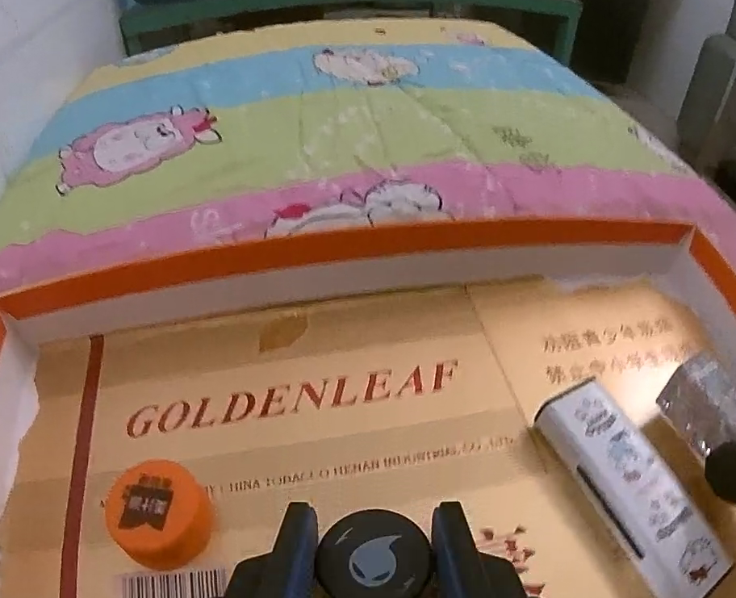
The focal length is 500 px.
### How far away does point (244, 535) sit from the point where this was shot? Round it.
12 cm.

### depth check: point (382, 161) beyond point (490, 376)?
Yep.

### What depth would a depth sensor at the camera report for point (385, 311)? Round it.
18 cm.

### Which one's nearer, point (616, 155) or point (126, 521)?
Point (126, 521).

### Give the depth of point (217, 583) relative to the camera. Round it.
11 cm.

### In the actual world, point (217, 583) is how far from point (616, 155)? Round it.
34 cm.

